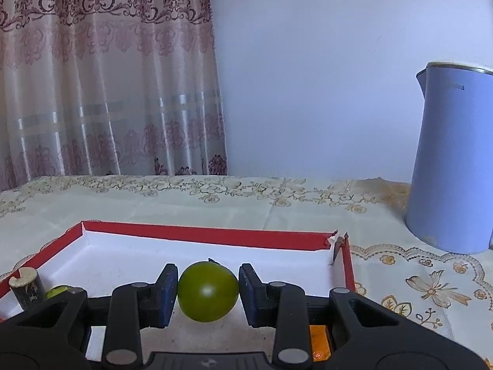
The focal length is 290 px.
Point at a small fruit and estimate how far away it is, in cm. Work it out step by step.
Location: (207, 287)
Opposite edges: (207, 261), (207, 322)
Size in the image = 322 - 261 = 61 px
Physical size: about 2.9 cm
Depth = focal length * physical size / size in the image = 290 * 2.9 / 61 = 13.8 cm
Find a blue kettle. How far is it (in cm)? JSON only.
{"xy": [459, 200], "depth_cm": 25.3}
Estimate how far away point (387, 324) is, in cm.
6.6
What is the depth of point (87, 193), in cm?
58.2
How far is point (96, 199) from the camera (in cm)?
54.4
